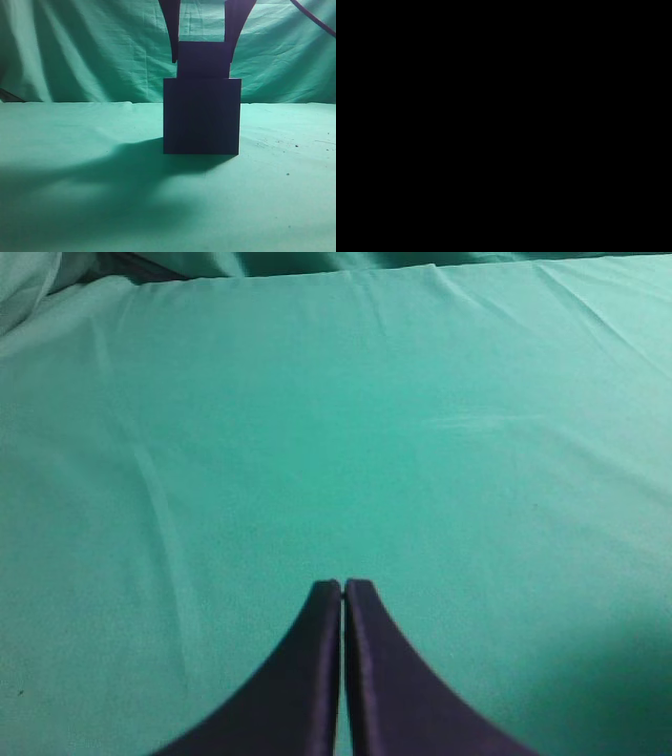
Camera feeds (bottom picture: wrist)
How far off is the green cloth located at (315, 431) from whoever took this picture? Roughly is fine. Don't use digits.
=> Three hundred eighty-six millimetres.
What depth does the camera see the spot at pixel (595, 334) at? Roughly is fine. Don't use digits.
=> Four hundred eighty-three millimetres.
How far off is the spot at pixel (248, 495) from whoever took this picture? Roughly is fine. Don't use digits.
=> Three hundred thirty-nine millimetres.
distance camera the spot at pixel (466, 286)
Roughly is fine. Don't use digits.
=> Five hundred fifty-six millimetres.
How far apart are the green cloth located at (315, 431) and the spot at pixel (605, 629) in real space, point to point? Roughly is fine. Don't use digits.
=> Two hundred twenty-six millimetres.
